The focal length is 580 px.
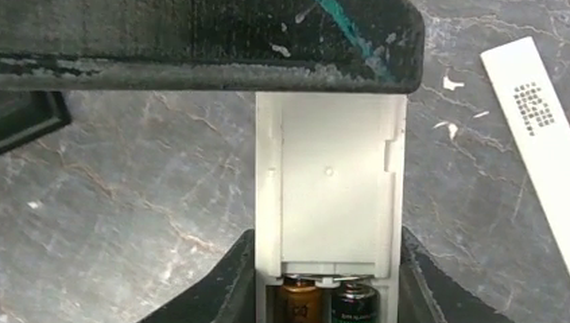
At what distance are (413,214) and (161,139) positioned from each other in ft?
0.45

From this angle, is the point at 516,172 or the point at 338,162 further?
the point at 516,172

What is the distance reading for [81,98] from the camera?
1.063ft

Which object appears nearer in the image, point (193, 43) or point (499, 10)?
point (193, 43)

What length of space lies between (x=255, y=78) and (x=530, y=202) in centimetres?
23.8

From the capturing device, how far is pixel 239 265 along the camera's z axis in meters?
0.11

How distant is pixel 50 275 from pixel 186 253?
0.232 ft

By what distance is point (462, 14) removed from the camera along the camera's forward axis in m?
0.31

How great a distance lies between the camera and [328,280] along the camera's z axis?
118mm

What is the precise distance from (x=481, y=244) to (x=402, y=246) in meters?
0.17

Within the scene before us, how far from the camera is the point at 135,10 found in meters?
0.08

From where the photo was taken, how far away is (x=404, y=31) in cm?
8.8

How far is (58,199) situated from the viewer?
1.031 feet

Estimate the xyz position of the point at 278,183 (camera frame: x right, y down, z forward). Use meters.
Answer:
(-0.001, 0.004, 0.116)

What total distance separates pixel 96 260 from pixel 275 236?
0.21 meters

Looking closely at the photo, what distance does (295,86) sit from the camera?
0.285 feet

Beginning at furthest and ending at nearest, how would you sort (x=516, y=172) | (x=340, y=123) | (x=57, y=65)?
(x=516, y=172)
(x=340, y=123)
(x=57, y=65)

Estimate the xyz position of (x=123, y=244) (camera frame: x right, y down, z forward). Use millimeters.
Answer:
(-82, 42, 305)

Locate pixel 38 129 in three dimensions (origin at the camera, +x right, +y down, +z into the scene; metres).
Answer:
(-0.129, -0.017, 0.318)

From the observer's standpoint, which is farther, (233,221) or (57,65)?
(233,221)

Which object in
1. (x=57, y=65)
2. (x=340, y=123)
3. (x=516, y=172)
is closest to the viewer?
(x=57, y=65)

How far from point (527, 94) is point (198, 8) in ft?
0.82

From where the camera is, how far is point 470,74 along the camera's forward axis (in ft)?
0.99
